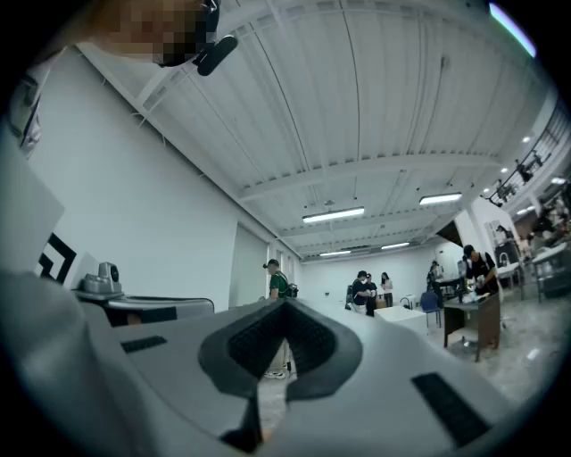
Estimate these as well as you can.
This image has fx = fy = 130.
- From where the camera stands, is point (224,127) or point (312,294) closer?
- point (224,127)
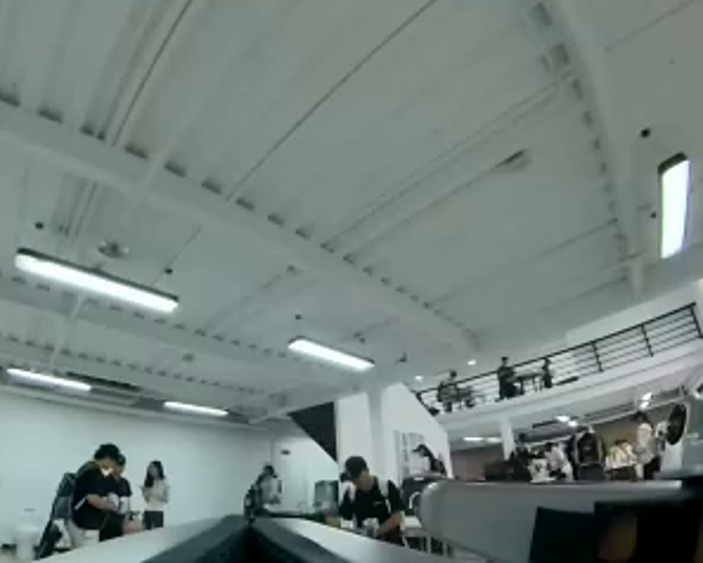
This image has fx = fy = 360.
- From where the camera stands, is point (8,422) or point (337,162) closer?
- point (337,162)
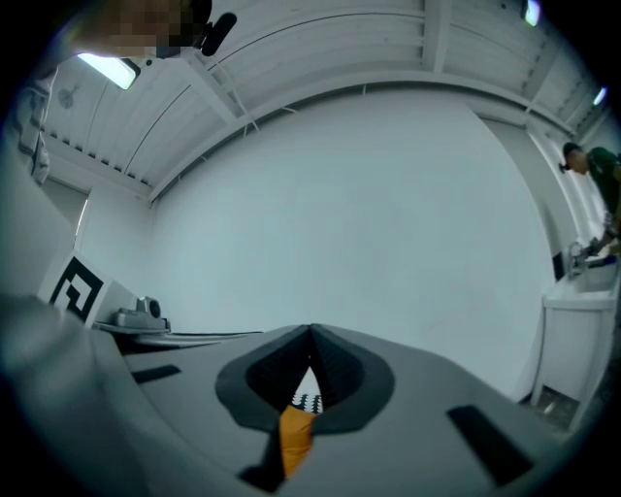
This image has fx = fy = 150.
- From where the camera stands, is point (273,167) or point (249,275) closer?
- point (249,275)
